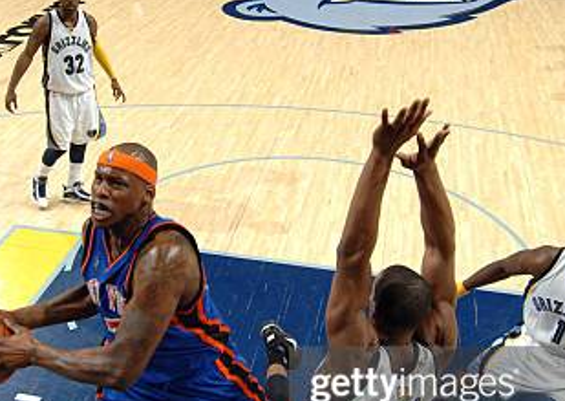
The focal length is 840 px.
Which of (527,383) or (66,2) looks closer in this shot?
(527,383)

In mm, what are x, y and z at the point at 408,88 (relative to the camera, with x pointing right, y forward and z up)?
(1385, 9751, 1228)

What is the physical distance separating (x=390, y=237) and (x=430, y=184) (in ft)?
11.5

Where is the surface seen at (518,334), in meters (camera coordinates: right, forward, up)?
(1.14, 4.23, -0.66)

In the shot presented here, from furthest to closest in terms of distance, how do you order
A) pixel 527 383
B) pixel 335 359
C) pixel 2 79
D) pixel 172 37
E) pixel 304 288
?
pixel 172 37 > pixel 2 79 > pixel 304 288 > pixel 527 383 > pixel 335 359

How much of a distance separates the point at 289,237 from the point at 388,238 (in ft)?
2.41

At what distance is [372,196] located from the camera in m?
2.65

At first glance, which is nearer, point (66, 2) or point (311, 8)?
point (66, 2)

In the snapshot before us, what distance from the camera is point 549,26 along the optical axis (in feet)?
40.0

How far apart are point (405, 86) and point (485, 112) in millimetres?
1034

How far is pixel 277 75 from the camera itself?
32.7 feet

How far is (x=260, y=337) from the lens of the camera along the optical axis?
5.12 meters

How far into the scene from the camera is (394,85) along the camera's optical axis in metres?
9.82

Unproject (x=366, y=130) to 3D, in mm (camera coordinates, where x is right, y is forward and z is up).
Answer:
(814, 8538, 674)

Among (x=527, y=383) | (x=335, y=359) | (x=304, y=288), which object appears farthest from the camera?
(x=304, y=288)

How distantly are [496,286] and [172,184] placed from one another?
2778 mm

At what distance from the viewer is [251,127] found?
8.48 m

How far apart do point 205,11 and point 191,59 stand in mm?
2233

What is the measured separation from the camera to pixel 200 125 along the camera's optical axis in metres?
8.43

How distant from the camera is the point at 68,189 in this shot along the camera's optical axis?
677 centimetres

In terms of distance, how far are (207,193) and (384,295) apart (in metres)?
4.53

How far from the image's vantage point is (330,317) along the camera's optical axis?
2664mm
